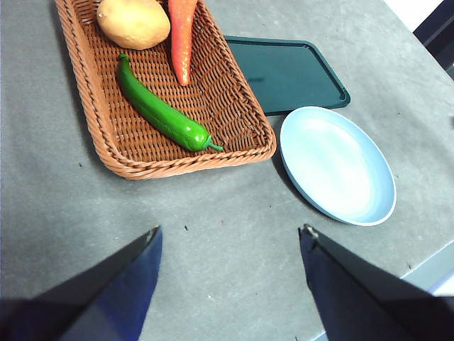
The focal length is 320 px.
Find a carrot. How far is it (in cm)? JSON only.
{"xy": [181, 35], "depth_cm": 41.4}
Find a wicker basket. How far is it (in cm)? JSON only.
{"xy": [99, 136], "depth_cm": 28.2}
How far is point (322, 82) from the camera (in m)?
0.592
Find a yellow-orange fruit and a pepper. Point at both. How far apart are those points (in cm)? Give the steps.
Yellow-orange fruit: pixel (134, 22), depth ≈ 37.6 cm
Pepper: pixel (161, 112), depth ≈ 35.1 cm
Difference across the image ≈ 11.4 cm
Depth difference = 37.6 - 35.1 = 2.5 cm
Total distance = sqrt(difference across the image^2 + depth difference^2) = sqrt(11.4^2 + 2.5^2) = 11.7 cm
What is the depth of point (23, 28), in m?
0.382
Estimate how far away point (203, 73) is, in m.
0.432
